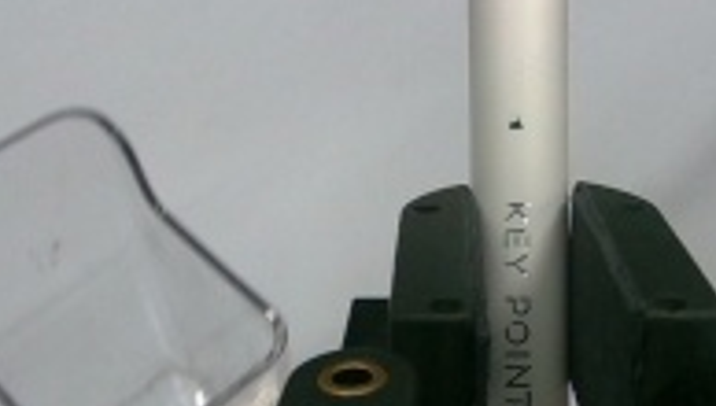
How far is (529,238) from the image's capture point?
0.096 meters

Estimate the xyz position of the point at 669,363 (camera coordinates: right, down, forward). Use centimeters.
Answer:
(2.7, 1.4, 6.6)

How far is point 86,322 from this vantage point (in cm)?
20.1

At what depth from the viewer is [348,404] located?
0.063 m

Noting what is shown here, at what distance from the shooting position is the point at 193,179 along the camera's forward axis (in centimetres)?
28.8

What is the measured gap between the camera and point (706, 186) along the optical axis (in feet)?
0.922

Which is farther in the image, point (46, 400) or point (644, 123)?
point (644, 123)

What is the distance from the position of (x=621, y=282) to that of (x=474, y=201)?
2.9 cm

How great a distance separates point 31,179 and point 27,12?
19.8cm

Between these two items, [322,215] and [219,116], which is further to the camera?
[219,116]

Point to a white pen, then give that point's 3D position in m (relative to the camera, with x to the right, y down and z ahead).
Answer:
(518, 215), at (0.020, 0.002, 0.096)

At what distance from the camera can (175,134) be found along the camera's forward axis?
0.302m

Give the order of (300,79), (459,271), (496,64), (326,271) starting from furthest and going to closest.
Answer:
(300,79) > (326,271) > (496,64) > (459,271)

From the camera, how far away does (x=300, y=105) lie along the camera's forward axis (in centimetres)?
31.0

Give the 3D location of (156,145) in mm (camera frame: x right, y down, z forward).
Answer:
(-70, -19, 299)

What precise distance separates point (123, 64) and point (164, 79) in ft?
0.057

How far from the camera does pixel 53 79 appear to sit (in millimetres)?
318
